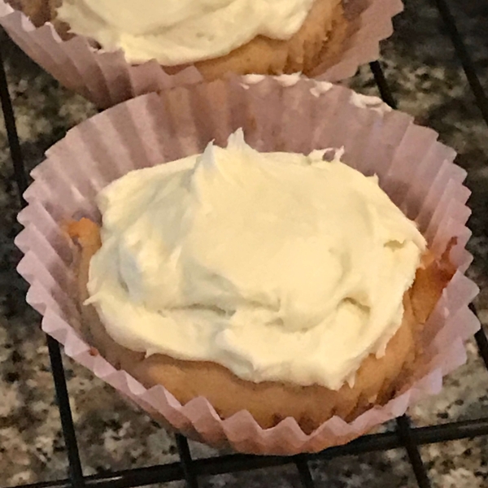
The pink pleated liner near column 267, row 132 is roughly 3 inches across.
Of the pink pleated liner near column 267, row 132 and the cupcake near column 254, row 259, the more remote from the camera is the pink pleated liner.
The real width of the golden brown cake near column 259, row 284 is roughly 2 inches.
